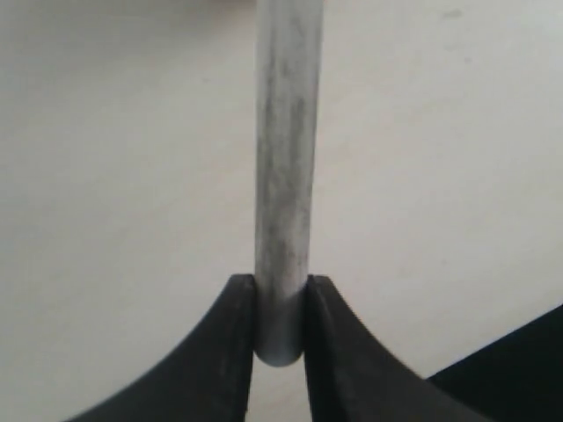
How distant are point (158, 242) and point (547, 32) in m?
0.288

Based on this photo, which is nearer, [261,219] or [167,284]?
[261,219]

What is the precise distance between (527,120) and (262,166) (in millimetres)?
254

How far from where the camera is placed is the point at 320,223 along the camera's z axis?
0.925ft

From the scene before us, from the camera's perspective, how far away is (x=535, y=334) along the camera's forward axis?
0.298 m

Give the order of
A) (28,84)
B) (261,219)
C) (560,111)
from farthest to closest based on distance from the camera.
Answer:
(560,111)
(28,84)
(261,219)

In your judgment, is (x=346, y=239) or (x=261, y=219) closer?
(x=261, y=219)

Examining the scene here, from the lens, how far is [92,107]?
268mm

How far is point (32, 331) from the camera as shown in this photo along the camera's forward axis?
272 mm

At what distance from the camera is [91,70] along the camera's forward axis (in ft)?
0.878

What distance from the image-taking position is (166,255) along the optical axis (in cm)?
27.6

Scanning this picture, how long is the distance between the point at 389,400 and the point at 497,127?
26.7 cm

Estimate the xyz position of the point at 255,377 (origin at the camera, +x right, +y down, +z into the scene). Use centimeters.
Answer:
(-1.6, 12.2, 28.6)

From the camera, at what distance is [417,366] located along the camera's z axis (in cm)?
29.4

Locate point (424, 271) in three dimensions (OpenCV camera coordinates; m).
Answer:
(0.096, 0.053, 0.289)

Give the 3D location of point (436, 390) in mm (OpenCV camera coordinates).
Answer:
(25, 31, 69)

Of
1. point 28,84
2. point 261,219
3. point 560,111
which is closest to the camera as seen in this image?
point 261,219

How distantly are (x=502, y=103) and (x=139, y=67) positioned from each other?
235mm

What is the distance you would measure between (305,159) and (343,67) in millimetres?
195

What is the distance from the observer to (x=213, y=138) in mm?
274

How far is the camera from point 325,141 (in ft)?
0.917

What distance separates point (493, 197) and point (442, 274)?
0.062 metres
